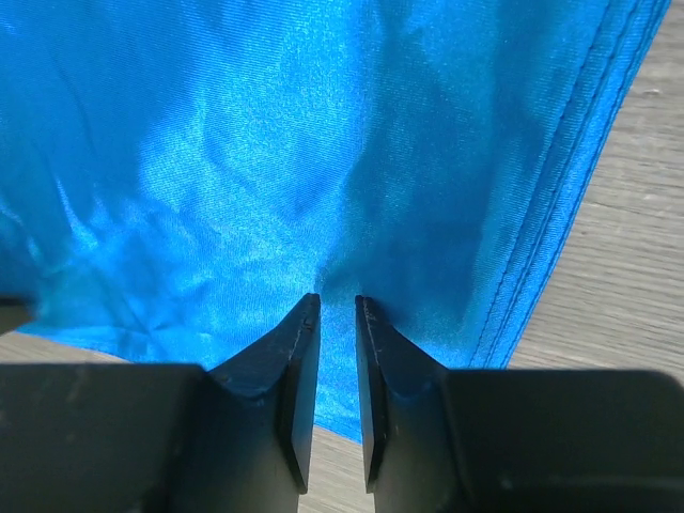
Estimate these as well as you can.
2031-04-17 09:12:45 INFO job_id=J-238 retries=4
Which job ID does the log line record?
The log line records job ID J-238.
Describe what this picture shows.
A shiny blue piece of fabric with a stitched edge lies on a wood-grain surface, with two dark gripper fingers reaching in from the bottom.
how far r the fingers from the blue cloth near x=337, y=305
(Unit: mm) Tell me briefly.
6 millimetres from the fingertips.
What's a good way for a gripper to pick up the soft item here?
Pinch a fold or edge gently
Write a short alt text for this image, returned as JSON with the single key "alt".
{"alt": "Black gripper jaws over shiny blue fabric on a wood-grain surface"}
